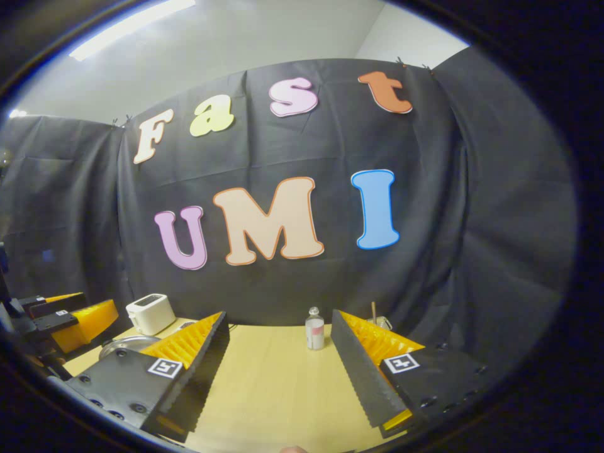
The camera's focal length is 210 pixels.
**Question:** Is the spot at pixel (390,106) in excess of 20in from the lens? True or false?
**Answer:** true

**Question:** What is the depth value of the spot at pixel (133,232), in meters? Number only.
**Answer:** 0.749

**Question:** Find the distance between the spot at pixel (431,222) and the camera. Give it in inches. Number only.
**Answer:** 25.2

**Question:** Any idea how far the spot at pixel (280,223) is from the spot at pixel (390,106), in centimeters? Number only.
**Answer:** 69.1

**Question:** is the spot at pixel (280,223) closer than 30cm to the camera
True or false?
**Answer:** false

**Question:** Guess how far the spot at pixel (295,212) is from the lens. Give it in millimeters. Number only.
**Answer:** 718

